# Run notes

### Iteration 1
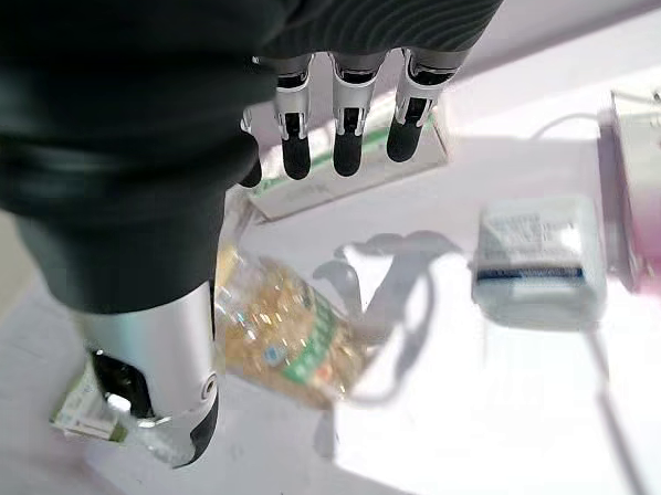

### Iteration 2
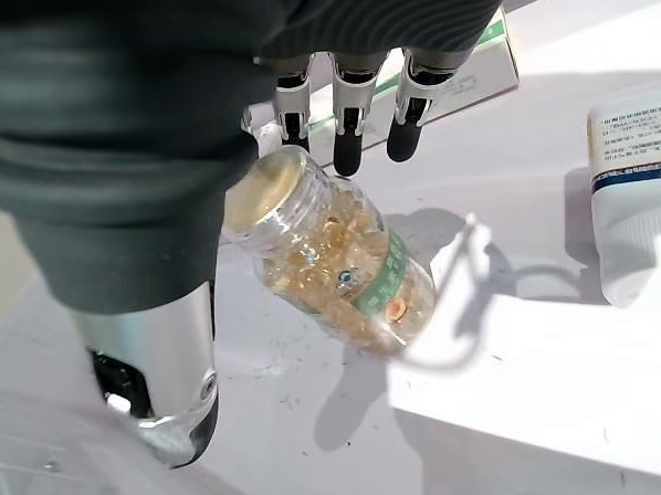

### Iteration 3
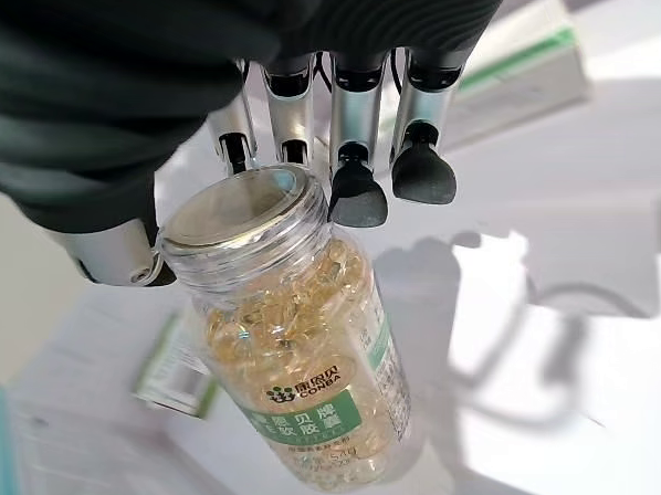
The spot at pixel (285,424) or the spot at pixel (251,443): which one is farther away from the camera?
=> spot at pixel (251,443)
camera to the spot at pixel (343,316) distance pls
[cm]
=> 7.7
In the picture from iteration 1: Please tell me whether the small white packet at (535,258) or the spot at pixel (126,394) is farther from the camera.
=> small white packet at (535,258)
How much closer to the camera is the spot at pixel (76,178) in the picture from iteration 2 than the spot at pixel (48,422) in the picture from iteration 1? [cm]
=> 20.5
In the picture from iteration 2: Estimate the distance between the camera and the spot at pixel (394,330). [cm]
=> 14.9
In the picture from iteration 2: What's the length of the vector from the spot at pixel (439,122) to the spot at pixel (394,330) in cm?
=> 14.8
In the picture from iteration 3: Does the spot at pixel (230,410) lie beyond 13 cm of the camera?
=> Yes
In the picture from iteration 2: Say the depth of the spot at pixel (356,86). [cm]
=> 11.4
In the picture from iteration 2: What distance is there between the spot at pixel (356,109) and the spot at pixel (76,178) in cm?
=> 10.0
